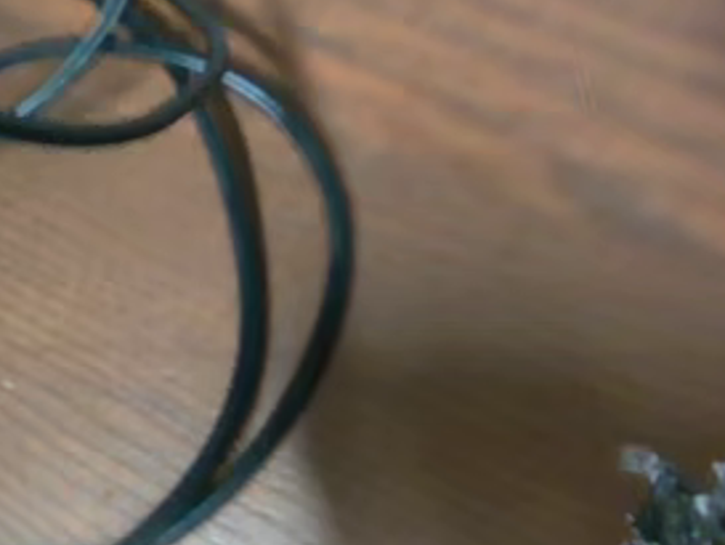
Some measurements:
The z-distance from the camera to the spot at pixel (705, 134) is 7.4 in.
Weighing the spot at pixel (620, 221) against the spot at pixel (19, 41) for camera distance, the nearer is the spot at pixel (620, 221).
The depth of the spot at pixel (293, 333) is 7.4 in.
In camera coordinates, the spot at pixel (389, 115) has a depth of 7.9 in.
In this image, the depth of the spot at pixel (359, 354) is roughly 7.2 in.
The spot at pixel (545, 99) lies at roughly 7.7 in from the camera.
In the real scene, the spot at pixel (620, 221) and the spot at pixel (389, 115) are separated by 2.1 in, point to point.
